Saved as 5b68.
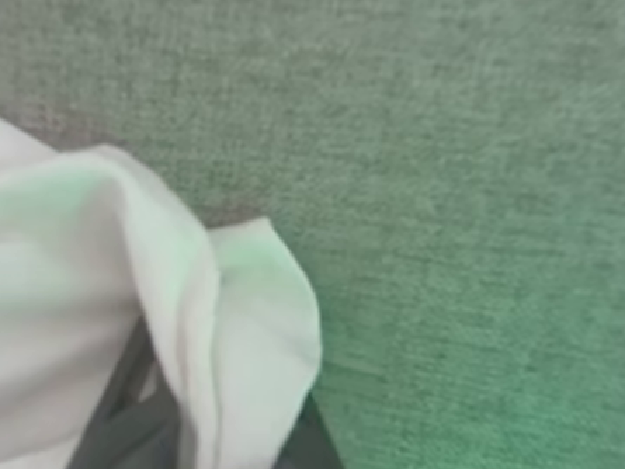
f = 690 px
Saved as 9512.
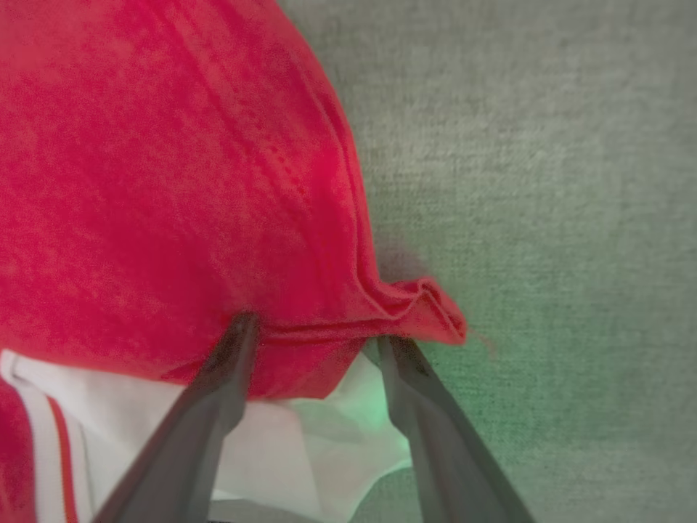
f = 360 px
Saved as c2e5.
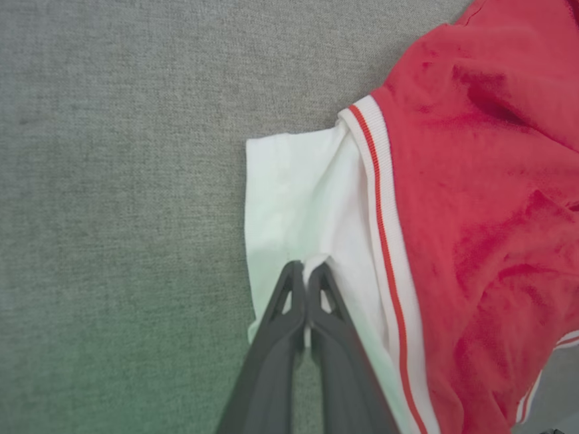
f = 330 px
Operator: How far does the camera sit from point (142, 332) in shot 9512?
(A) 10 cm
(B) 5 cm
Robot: (A) 10 cm
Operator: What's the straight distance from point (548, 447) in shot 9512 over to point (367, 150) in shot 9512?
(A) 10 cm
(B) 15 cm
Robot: (A) 10 cm
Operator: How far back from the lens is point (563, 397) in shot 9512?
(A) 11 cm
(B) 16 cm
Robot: (A) 11 cm
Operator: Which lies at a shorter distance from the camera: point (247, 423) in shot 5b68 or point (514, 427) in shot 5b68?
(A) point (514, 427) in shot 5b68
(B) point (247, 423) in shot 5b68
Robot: (B) point (247, 423) in shot 5b68
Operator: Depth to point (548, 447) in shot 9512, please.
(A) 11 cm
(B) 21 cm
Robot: (A) 11 cm
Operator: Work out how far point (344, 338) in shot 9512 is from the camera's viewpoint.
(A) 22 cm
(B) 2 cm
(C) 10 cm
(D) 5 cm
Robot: (C) 10 cm
